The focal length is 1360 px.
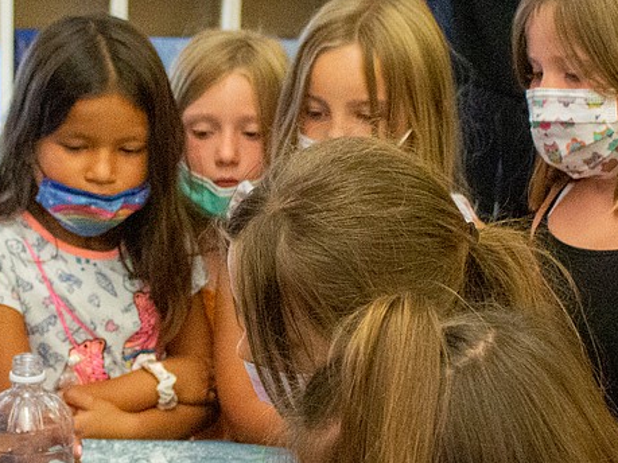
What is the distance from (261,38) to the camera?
2.28 metres

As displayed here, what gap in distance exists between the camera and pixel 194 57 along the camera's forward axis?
2.20 meters

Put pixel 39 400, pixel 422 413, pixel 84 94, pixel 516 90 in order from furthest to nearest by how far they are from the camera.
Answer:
pixel 516 90 > pixel 84 94 > pixel 39 400 > pixel 422 413

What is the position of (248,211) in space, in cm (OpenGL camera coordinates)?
(-6, 2, -133)

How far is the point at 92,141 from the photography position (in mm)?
1876

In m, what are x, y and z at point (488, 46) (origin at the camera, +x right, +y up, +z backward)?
(0.33, 0.34, -2.60)

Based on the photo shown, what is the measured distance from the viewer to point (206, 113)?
2.16 metres

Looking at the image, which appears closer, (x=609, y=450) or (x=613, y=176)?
(x=609, y=450)

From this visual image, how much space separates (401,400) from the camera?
0.97 m

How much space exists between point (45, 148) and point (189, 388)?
40cm

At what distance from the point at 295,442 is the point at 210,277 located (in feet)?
3.09

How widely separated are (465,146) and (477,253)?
4.11 ft

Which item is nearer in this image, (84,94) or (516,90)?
(84,94)

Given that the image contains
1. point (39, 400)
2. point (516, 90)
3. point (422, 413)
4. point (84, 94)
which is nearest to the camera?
point (422, 413)

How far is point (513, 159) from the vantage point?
2.50 m

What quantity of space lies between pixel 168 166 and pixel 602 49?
615 millimetres

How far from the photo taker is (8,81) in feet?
17.1

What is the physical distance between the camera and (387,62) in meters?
1.99

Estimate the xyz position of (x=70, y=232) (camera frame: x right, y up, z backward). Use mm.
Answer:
(-349, 0, -1970)

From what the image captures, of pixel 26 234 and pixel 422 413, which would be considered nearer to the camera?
pixel 422 413

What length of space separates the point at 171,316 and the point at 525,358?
1.03m

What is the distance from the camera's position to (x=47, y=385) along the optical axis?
1.90 m

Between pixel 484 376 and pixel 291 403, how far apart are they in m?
0.21
